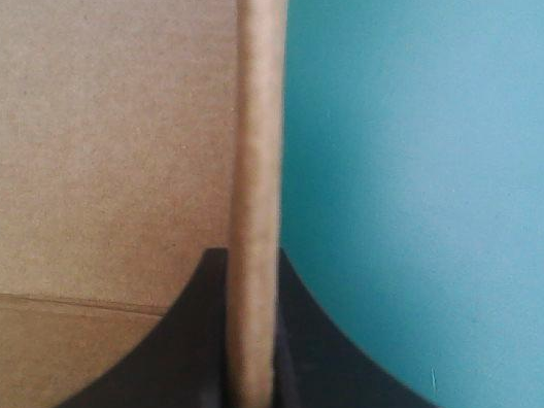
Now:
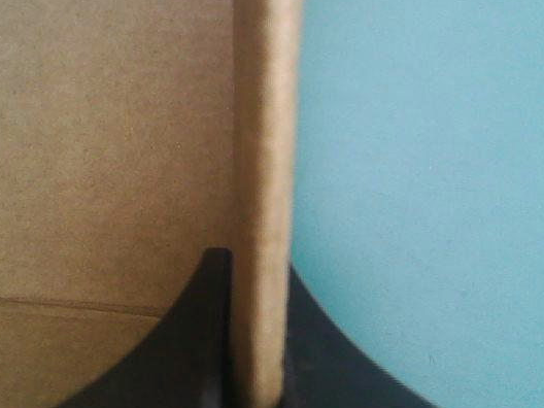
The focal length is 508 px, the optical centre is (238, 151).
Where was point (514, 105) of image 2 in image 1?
[543, 131]
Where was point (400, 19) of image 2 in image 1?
[430, 40]
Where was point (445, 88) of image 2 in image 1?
[470, 110]
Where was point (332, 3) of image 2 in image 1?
[363, 23]
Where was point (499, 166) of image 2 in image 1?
[519, 192]
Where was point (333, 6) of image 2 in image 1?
[364, 26]
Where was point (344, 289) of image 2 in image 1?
[348, 298]
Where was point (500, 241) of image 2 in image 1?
[513, 269]
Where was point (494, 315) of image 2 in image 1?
[498, 344]
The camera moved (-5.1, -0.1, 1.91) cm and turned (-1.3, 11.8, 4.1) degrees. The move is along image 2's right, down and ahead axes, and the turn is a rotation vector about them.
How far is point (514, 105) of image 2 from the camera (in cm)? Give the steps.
In image 1: (543, 131)
Lens distortion: small
Corrected for the turn = (543, 131) rotated by (1.3, -11.8, -4.1) degrees = (413, 106)
Parallax in x = 413 - 514 = -101 px
Pixels from centre = 413 - 238 = 175 px
Depth = (focal length * move right - pixels from centre * move ahead) / parallax = (508 * (-5.1) - 175 * 1.91) / (-101) = (-2590.8 - 334.25) / (-101) = -2925.05 / (-101) = 29.0 cm
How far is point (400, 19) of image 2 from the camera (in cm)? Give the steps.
In image 1: (430, 40)
Lens distortion: small
Corrected for the turn = (430, 40) rotated by (1.3, -11.8, -4.1) degrees = (310, 25)
Parallax in x = 310 - 400 = -90 px
Pixels from centre = 310 - 238 = 72 px
Depth = (focal length * move right - pixels from centre * move ahead) / parallax = (508 * (-5.1) - 72 * 1.91) / (-90) = (-2590.8 - 137.52) / (-90) = -2728.32 / (-90) = 30.3 cm
